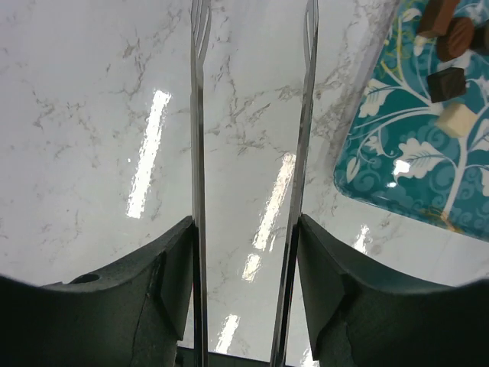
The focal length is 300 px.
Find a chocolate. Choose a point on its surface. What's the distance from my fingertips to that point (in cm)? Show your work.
Where the fingertips would meet: at (245, 222), depth ≈ 14.9 cm
Chocolate: at (445, 83), depth ≈ 26.5 cm
Forward = object depth − fingertip depth = 26.5 − 14.9 = 11.6 cm
Right of the fingertips ≈ 17.8 cm
Down from the fingertips ≈ -10.9 cm
Distance = √(forward² + right² + down²) = √(11.6² + 17.8² + (-10.9)²) = 23.9 cm
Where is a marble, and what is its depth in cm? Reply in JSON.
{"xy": [95, 76], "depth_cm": 24.8}
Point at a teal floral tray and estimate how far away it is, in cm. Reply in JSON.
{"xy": [399, 164], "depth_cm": 29.7}
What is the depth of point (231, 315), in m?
0.325
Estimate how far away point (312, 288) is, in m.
0.116
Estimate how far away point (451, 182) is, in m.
0.308
